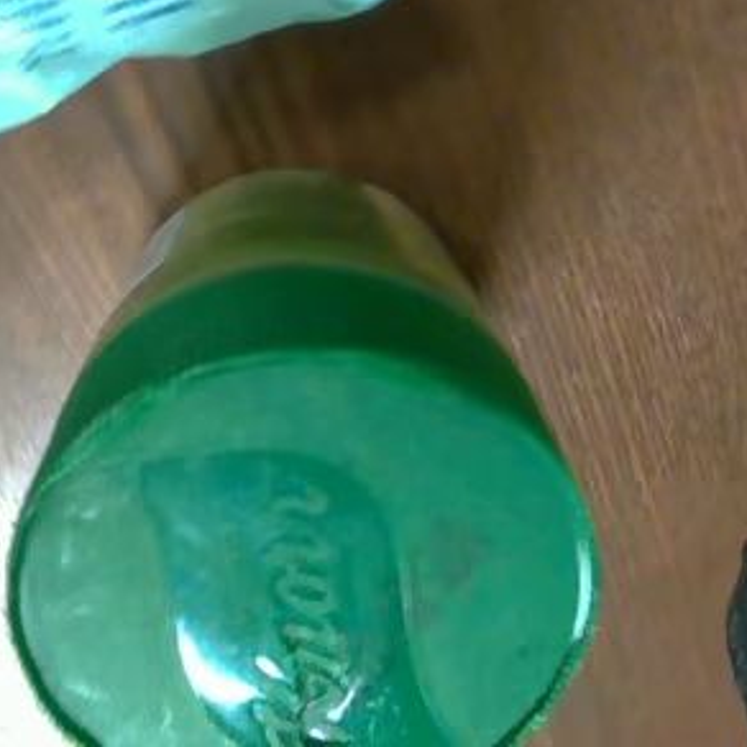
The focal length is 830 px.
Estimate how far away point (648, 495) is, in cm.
18.8
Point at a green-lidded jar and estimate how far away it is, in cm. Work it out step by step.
Position in the image: (303, 551)
Endpoints: (47, 459), (561, 459)
Apparent span = 561 − 47 = 514 px
Actual span ≈ 5.2 cm
Distance from the camera = focal length × actual span ÷ apparent span = 830 × 5.2 ÷ 514 = 8.4 cm
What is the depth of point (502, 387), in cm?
8.6
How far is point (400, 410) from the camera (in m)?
0.081
